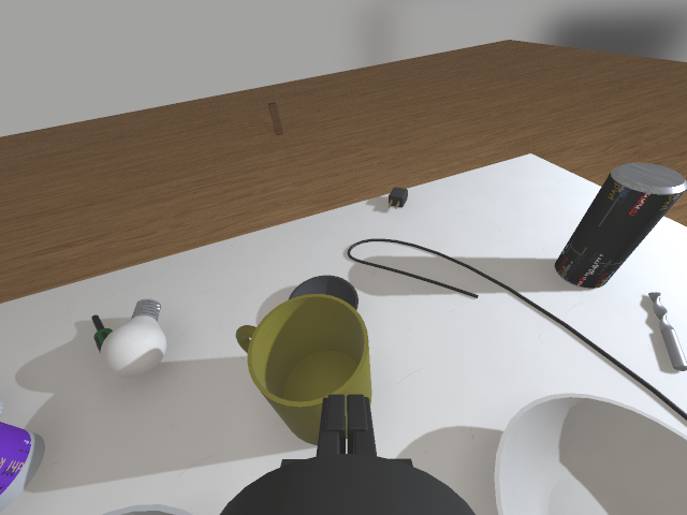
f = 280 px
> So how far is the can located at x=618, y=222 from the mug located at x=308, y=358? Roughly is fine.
33 cm
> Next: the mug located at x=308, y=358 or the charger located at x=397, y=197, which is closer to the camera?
The mug
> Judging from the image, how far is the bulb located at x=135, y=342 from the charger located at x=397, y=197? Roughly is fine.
40 cm
